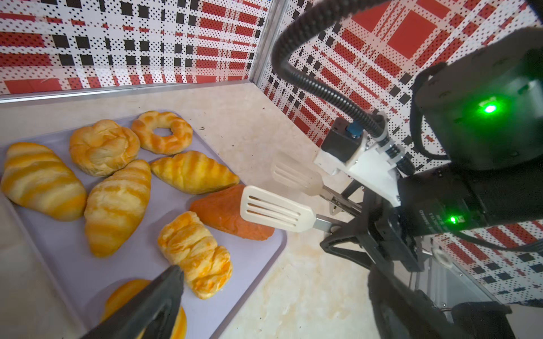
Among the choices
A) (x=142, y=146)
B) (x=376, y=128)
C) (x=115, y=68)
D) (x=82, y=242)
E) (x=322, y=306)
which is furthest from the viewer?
(x=115, y=68)

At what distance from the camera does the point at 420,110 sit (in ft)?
0.451

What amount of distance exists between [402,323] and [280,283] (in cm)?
28.0

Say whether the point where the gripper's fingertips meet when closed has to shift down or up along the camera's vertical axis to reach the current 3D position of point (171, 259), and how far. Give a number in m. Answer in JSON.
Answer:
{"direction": "down", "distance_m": 0.062}

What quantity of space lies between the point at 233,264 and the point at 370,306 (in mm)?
269

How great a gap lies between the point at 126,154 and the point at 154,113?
0.119 m

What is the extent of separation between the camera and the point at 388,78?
496 millimetres

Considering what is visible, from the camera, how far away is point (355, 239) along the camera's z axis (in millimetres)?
192

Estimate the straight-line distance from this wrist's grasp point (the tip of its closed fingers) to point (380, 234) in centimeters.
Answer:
13.3

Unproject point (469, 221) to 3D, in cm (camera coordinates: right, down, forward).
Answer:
(15.3, 4.0, 15.1)

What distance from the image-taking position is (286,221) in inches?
8.95

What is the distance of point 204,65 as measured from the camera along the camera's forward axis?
22.66 inches

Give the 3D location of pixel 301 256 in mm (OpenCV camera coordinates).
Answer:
(48, 157, 360)

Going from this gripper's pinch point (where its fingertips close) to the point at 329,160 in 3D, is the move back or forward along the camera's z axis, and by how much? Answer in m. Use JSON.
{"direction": "forward", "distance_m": 0.100}

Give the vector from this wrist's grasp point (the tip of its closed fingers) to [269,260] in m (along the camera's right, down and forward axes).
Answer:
(-0.010, 0.100, 0.234)

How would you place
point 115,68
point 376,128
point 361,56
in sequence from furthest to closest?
1. point 361,56
2. point 115,68
3. point 376,128

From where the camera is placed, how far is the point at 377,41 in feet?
1.585

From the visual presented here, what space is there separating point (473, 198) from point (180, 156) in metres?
0.370

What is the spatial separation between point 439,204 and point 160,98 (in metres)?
0.542

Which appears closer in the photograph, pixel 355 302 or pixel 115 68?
pixel 355 302

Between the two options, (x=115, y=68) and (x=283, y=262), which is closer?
(x=283, y=262)

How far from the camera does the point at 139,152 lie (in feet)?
1.135

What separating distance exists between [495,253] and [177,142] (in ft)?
2.614

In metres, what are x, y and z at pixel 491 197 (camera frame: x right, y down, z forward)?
(0.157, 0.021, 0.139)

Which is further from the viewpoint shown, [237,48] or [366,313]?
[237,48]

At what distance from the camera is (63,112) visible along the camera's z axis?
1.110ft

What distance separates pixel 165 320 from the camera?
0.276 ft
